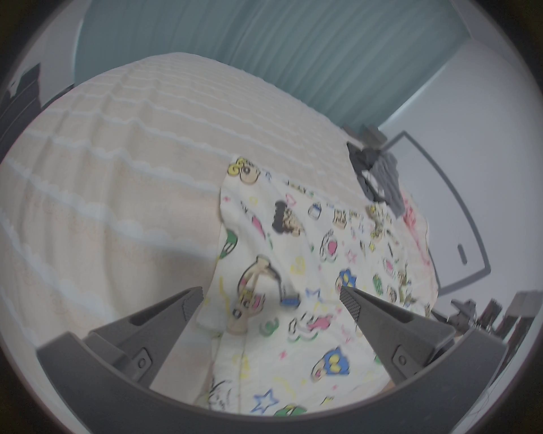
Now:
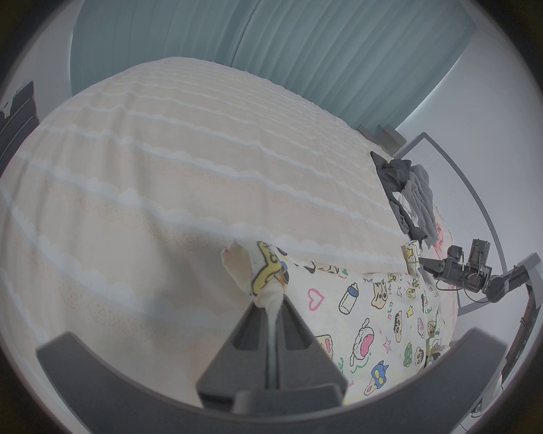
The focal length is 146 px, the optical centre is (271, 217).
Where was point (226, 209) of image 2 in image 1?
[234, 147]
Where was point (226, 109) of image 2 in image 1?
[230, 98]
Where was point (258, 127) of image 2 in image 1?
[253, 112]
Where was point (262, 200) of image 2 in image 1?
[255, 148]
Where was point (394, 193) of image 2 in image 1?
[362, 171]
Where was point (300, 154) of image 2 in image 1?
[282, 132]
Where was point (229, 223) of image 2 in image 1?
[235, 153]
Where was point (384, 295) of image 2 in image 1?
[343, 220]
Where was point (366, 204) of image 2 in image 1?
[332, 171]
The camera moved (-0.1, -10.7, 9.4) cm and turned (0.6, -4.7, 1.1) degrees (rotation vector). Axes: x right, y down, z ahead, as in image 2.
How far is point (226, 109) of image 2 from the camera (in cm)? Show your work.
In image 1: (230, 98)
Lens distortion: too large to triangulate
Estimated depth ≈ 25.9 cm
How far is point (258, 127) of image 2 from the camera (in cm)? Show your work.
In image 1: (253, 112)
Lens distortion: too large to triangulate
Estimated depth ≈ 26.5 cm
